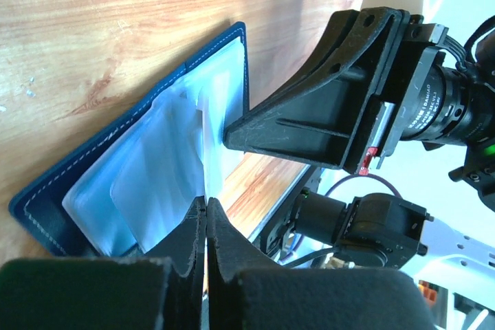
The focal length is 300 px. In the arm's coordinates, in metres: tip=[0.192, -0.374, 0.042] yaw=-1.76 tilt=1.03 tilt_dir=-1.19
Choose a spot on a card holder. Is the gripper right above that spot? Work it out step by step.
Card holder: pixel (36, 209)
Spot straight below the gripper: (178, 192)
Error right in the picture ~ -0.064 m
Error up in the picture ~ 0.015 m (measured in the arm's xy plane; from this camera angle, the point appears below the landing spot)
Picture right, in the arm's axes = (cos(yaw), sin(yaw)) = (cos(-1.76), sin(-1.76)) = (-0.188, -0.982)
Picture up, in the arm's axes = (-sin(yaw), cos(yaw)) = (0.982, -0.188)
Move = error right * picture right + error up * picture up = -0.064 * (-0.188, -0.982) + 0.015 * (0.982, -0.188) = (0.027, 0.060) m
Target = tip + move = (0.192, -0.374) + (0.027, 0.060) = (0.219, -0.314) m
Length of the move = sqrt(0.027**2 + 0.060**2) = 0.066 m
Lined up (within 0.02 m)? 0.066 >= 0.02, so no
